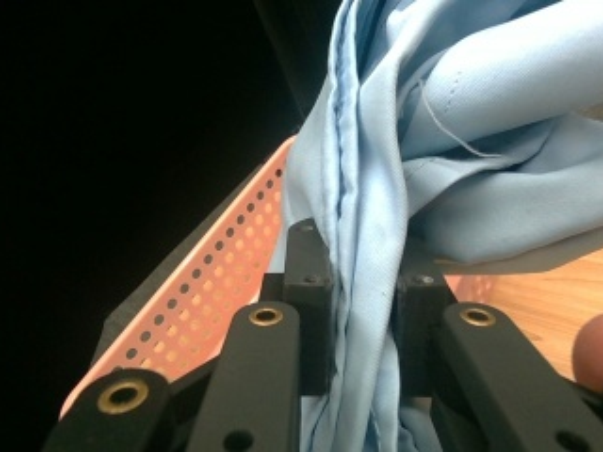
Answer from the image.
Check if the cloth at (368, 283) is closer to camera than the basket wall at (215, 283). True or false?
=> True
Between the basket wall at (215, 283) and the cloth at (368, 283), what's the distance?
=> About 28 cm
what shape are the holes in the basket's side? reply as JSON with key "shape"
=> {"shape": "round"}
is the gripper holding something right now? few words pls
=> yes, it's holding fabric
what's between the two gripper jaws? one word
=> cloth
